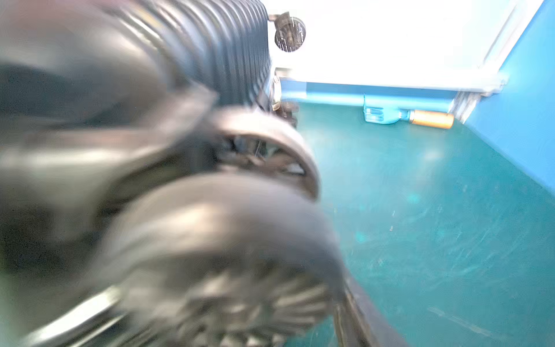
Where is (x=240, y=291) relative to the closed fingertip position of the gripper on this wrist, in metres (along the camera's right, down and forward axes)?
(-0.012, -0.015, -0.035)

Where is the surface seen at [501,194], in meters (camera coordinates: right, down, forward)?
(0.359, 0.039, 0.308)

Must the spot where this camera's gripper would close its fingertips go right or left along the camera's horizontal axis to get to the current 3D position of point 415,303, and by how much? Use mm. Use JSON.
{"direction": "right", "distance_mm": 141}

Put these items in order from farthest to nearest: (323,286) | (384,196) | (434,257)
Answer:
(384,196)
(434,257)
(323,286)

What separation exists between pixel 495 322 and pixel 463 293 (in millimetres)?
27

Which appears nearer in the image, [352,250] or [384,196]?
[352,250]

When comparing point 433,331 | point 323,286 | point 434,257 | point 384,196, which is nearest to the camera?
point 323,286

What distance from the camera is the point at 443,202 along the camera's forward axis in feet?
0.957

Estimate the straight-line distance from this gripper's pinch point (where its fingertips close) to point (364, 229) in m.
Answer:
0.201

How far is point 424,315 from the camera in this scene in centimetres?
18.9

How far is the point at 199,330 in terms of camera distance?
2.48 inches

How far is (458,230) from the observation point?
0.256 m

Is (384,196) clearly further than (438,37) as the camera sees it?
No

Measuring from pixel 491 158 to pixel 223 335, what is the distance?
549 mm

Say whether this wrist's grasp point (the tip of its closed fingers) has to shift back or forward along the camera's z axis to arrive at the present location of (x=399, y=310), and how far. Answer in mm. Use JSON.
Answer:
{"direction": "forward", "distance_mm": 97}

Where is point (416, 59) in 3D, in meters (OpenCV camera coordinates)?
(0.350, -0.255, 0.484)

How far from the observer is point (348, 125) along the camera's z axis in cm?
46.6

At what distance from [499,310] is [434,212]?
0.113m

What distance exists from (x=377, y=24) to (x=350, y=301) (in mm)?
564

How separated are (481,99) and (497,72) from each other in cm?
5.8

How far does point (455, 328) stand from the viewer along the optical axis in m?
0.182

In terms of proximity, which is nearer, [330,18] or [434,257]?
[434,257]

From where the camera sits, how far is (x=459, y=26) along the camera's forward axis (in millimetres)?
431

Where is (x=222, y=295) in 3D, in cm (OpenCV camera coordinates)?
(-1.7, 3.7, 6.0)

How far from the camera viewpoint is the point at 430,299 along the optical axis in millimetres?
199

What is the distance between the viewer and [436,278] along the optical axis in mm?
213

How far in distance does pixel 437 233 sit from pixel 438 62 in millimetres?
439
